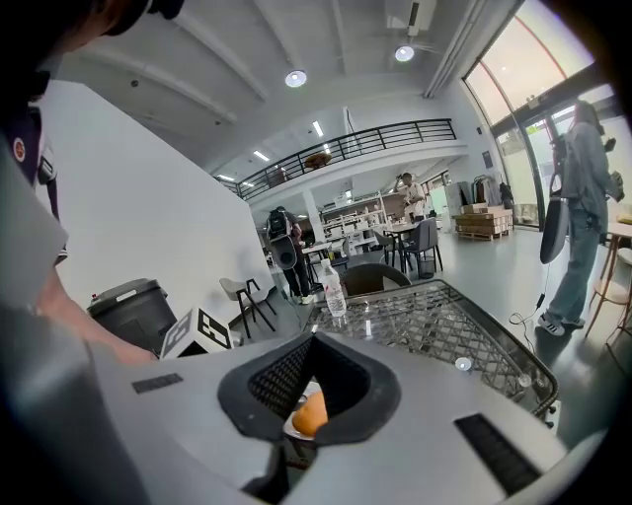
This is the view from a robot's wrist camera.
Question: For the point at (372,219) and the point at (417,258), whose distance to the camera is larger?
Answer: point at (372,219)

Question: Tell me how far it is between the point at (450,249) and the point at (207,169). Give it in feet.
Answer: 22.8

Question: Depth comparison between the point at (324,161) and the point at (343,247): which is farther?
Answer: point at (324,161)

Question: Tell me the depth offset from the point at (450,249) to the point at (279,120). Give it in feet.
Answer: 3.2

Question: What's the camera depth reading for the point at (207,169) (feet)?
Answer: 12.8

Question: In the actual world, the point at (279,120) is how far from the point at (417,258) (feet)?
Answer: 15.6

Question: what's the real distance the point at (343,247) to the point at (324,161)
Give it in feet.
Answer: 9.0

